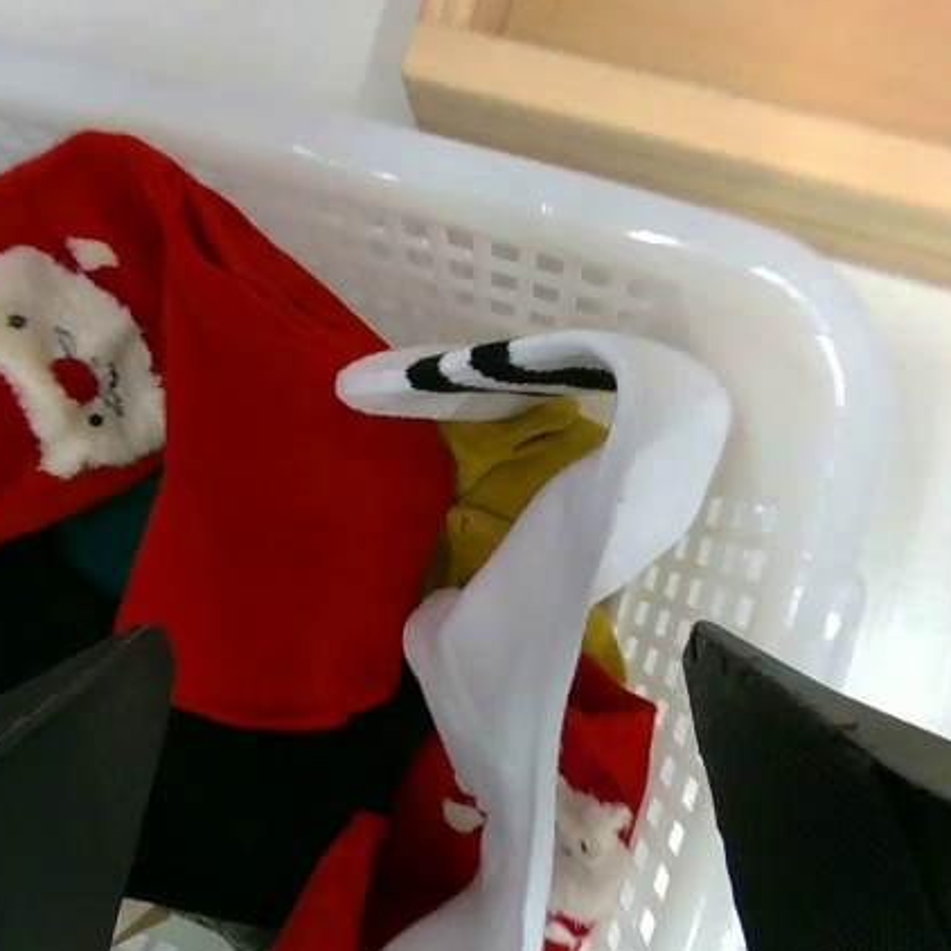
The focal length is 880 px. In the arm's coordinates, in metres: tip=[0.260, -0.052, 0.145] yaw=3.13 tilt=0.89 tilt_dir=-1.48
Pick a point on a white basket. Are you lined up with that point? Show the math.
White basket: pixel (449, 240)
Where the gripper would land if lowered straight down: (444, 625)
Offset right in the picture ~ 0.000 m
Offset up in the picture ~ 0.086 m
Picture right, in the arm's axes = (cos(yaw), sin(yaw)) = (cos(3.13), sin(3.13)) = (-1.000, 0.012)
Picture up, in the arm's axes = (-sin(yaw), cos(yaw)) = (-0.012, -1.000)
Move = offset right * picture right + offset up * picture up = 0.000 * (-1.000, 0.012) + 0.086 * (-0.012, -1.000) = (-0.001, -0.086) m
Goal = tip + move = (0.260, -0.052) + (-0.001, -0.086) = (0.259, -0.138) m
Length of the move = sqrt((-0.001)**2 + (-0.086)**2) = 0.086 m
Lined up (within 0.02 m)? 0.086 >= 0.02, so no
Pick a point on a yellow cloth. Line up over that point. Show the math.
Yellow cloth: pixel (508, 458)
Where the gripper would land if lowered straight down: (444, 625)
Offset right in the picture ~ 0.012 m
Offset up in the picture ~ 0.040 m
Picture right, in the arm's axes = (cos(yaw), sin(yaw)) = (cos(3.13), sin(3.13)) = (-1.000, 0.012)
Picture up, in the arm's axes = (-sin(yaw), cos(yaw)) = (-0.012, -1.000)
Move = offset right * picture right + offset up * picture up = 0.012 * (-1.000, 0.012) + 0.040 * (-0.012, -1.000) = (-0.012, -0.040) m
Goal = tip + move = (0.260, -0.052) + (-0.012, -0.040) = (0.248, -0.092) m
Length of the move = sqrt((-0.012)**2 + (-0.040)**2) = 0.042 m
Lined up before the move (within 0.02 m)? 0.042 >= 0.02, so no
